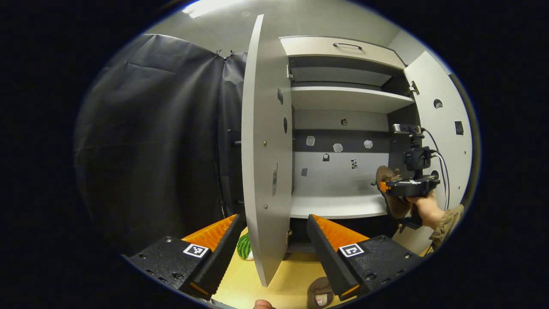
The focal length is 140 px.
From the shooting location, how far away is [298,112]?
0.63 metres

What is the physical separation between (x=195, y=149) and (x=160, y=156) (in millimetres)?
190

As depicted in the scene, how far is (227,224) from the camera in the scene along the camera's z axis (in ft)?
0.40

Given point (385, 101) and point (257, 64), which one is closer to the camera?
point (257, 64)

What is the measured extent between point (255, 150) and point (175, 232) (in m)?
0.66

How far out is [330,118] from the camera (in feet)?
1.96

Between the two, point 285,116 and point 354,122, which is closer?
point 285,116

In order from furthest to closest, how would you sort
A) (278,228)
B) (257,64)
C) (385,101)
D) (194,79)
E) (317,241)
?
1. (194,79)
2. (385,101)
3. (278,228)
4. (257,64)
5. (317,241)

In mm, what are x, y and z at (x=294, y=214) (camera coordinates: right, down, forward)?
(67, 231, 440)

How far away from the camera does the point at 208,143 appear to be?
0.65 m

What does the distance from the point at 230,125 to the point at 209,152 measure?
0.21 metres

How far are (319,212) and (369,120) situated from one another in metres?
0.54

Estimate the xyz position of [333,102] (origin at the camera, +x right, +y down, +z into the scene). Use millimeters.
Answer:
(223, -237, 455)

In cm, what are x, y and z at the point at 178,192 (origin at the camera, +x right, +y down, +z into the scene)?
(-42.7, 17.6, 47.8)

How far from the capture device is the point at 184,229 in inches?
18.40

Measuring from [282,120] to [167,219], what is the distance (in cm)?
63.4

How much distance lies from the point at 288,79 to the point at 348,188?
0.61m

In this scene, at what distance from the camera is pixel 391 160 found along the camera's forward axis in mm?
498

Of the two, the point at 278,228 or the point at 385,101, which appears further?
the point at 385,101

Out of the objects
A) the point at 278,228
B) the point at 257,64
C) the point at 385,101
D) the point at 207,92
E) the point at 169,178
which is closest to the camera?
the point at 257,64

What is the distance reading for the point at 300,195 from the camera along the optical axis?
650 millimetres

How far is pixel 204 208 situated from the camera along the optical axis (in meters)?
0.60

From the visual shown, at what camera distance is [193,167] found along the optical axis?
566 millimetres
